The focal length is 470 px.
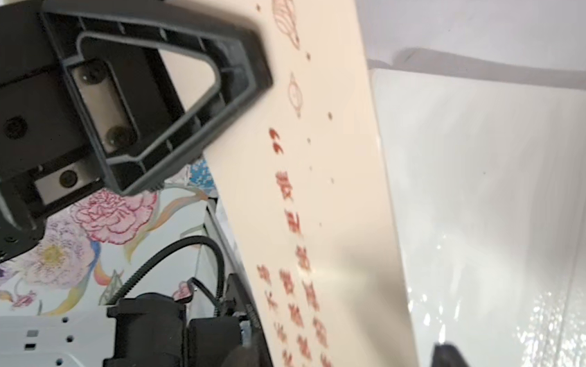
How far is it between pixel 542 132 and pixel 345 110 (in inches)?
5.61

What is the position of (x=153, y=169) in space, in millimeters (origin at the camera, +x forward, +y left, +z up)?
(144, 41, 5)

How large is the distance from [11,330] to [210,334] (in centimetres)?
17.8

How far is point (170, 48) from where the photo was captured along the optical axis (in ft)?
0.410

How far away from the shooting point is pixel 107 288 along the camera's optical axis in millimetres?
817

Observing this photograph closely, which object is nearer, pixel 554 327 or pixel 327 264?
pixel 327 264

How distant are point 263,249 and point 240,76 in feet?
0.196

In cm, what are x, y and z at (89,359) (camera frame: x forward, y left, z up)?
(45.2, 17.5, -13.8)

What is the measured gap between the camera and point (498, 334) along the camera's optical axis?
0.220 m

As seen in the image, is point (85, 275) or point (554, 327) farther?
point (85, 275)

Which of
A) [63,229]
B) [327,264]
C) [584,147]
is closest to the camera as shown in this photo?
[327,264]

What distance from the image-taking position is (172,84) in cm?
15.3

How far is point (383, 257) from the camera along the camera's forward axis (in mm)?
103

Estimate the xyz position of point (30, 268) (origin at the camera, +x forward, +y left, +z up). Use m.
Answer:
(0.771, 0.390, -0.111)

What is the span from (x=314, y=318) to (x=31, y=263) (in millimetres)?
741

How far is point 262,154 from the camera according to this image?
13.2cm

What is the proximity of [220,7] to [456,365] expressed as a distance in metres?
0.091

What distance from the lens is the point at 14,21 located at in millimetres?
140

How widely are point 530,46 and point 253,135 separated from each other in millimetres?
156

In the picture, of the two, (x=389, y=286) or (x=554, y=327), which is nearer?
(x=389, y=286)

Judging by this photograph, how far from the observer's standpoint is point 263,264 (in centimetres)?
16.1

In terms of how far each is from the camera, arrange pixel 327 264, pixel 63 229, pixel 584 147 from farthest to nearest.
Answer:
pixel 63 229 → pixel 584 147 → pixel 327 264

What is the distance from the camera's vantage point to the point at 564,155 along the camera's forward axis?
188 mm
